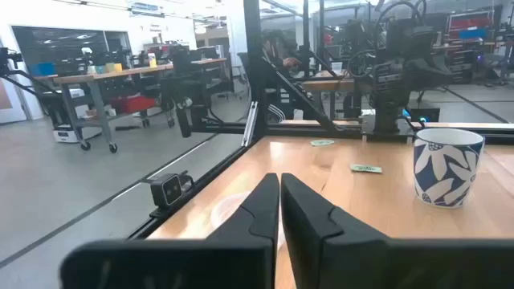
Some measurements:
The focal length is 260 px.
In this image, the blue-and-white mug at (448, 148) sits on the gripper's right.
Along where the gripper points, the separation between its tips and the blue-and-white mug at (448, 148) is twenty-four centimetres.
